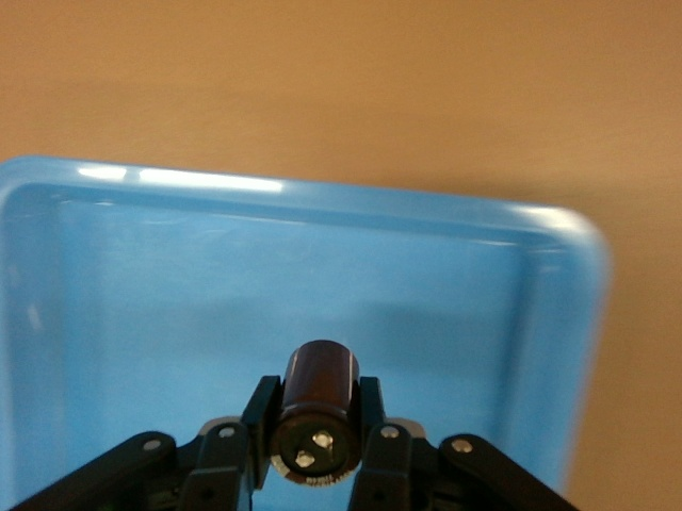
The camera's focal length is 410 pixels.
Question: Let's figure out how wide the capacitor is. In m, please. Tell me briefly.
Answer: Something like 0.026 m.

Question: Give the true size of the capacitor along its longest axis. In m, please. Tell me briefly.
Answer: around 0.050 m

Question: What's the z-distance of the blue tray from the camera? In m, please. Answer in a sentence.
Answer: The blue tray sits about 0.253 m away.

